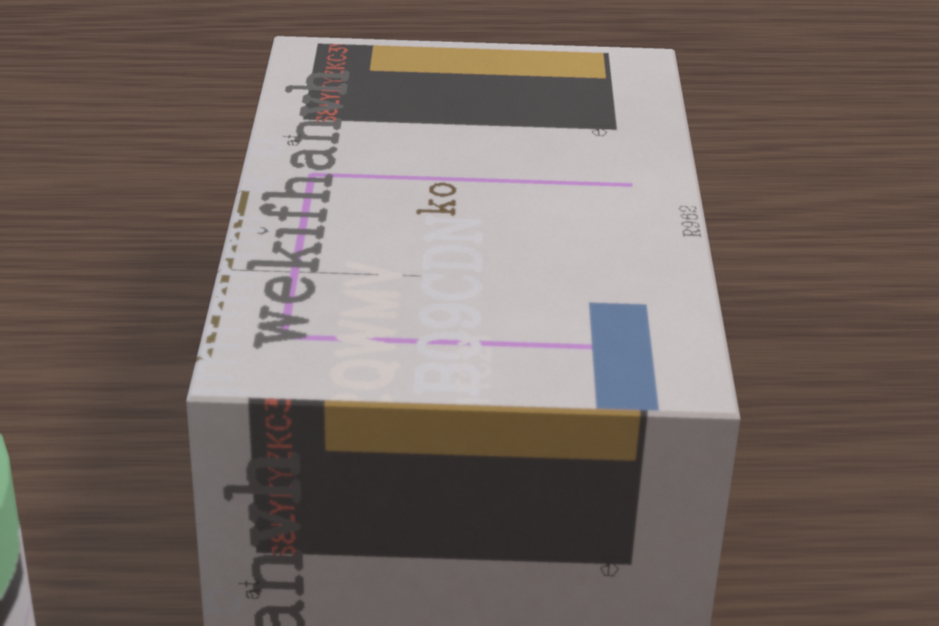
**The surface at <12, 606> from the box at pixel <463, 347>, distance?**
107 millimeters

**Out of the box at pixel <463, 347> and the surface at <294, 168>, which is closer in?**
the box at pixel <463, 347>

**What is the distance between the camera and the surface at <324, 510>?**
343 millimeters

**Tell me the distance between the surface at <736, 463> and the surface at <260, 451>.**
139 millimeters

